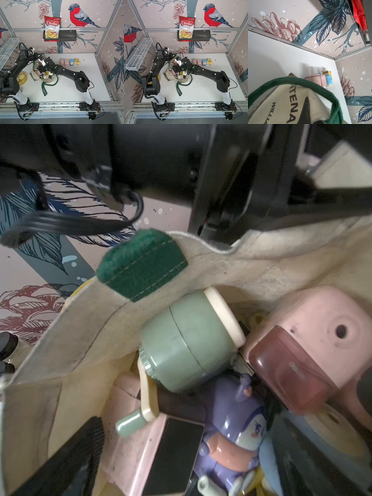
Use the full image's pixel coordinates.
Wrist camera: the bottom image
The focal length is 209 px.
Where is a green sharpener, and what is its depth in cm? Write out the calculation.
Location: (188, 346)
Endpoints: (142, 327), (187, 389)
Size in the image = √((187 − 142)² + (389 − 327)²) = 77 px
Real size ≈ 5.4 cm
Depth = focal length × real size / size in the image = 209 × 5.4 / 77 = 14.7 cm
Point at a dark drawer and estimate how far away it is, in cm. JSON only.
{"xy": [175, 457], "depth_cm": 14.9}
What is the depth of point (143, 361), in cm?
14.9
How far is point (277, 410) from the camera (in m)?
0.175
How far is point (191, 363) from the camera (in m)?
0.142
